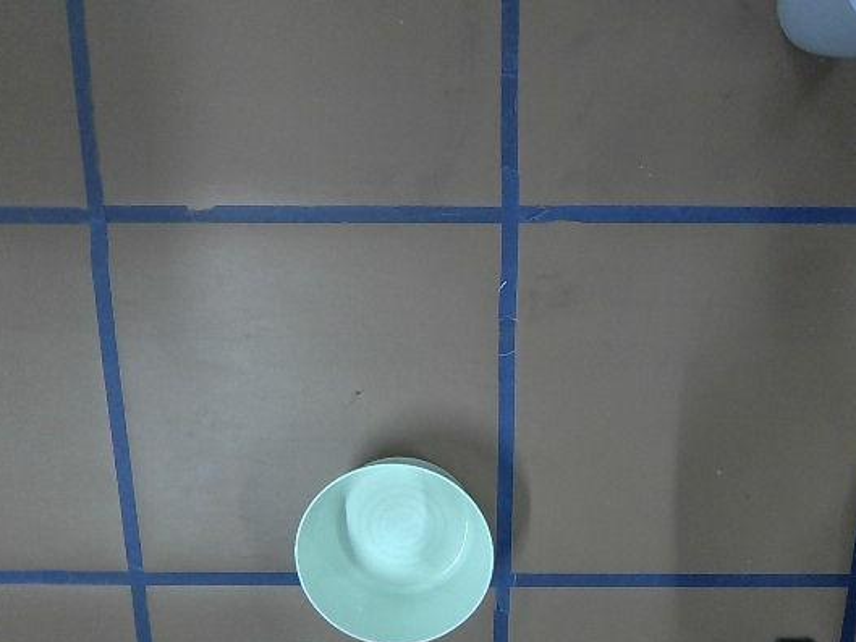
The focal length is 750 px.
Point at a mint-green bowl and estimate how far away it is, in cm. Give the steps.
Pixel: (392, 545)
Edge pixels: (352, 471), (435, 637)
Size in pixels = sqrt((435 - 352)^2 + (637 - 471)^2) = 186 px
True size: about 11.6 cm
Distance from the camera = focal length * true size / size in pixels = 750 * 11.6 / 186 = 46.8 cm
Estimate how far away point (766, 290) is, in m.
0.45
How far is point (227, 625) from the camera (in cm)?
50.9
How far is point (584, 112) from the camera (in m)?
0.43
